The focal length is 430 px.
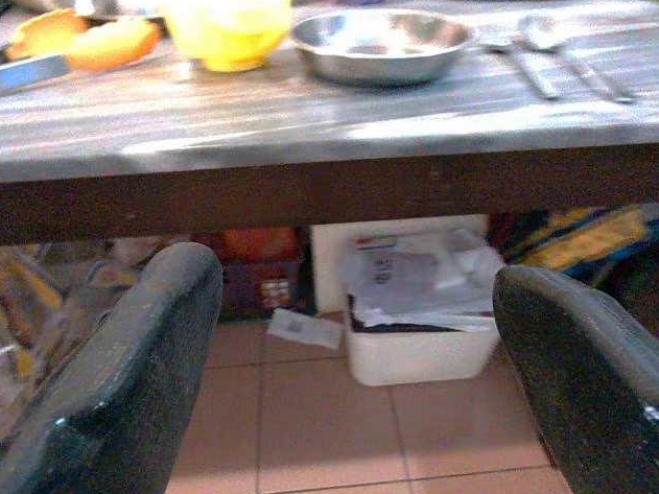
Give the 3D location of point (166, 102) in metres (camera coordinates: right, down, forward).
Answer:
(-0.122, -0.108, 0.317)

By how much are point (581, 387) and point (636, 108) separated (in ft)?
1.021

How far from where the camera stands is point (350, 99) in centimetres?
31.6

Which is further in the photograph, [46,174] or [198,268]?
[46,174]

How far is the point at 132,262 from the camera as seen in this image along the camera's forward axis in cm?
91.5

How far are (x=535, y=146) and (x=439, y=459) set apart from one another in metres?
0.718

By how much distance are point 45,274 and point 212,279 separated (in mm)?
848

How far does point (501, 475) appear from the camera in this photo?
2.598 feet

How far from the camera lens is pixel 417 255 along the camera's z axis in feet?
2.768

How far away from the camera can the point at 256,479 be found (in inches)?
31.38

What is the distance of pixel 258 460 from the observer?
2.695 ft

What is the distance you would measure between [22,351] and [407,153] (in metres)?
0.924

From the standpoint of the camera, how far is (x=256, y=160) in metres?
0.270

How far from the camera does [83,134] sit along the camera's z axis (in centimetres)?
28.2

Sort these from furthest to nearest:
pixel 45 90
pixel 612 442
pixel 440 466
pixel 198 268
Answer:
1. pixel 440 466
2. pixel 45 90
3. pixel 198 268
4. pixel 612 442

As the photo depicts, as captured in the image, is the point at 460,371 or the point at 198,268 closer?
the point at 198,268

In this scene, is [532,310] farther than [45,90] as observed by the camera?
No

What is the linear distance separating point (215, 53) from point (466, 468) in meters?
0.819

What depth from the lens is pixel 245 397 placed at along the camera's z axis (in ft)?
3.003

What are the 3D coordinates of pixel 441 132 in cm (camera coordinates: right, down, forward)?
(7.3, -7.4, 27.4)

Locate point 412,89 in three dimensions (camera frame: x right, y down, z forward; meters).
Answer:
(0.064, -0.123, 0.329)

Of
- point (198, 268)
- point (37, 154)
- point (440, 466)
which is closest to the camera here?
point (198, 268)

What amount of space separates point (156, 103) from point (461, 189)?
0.779ft
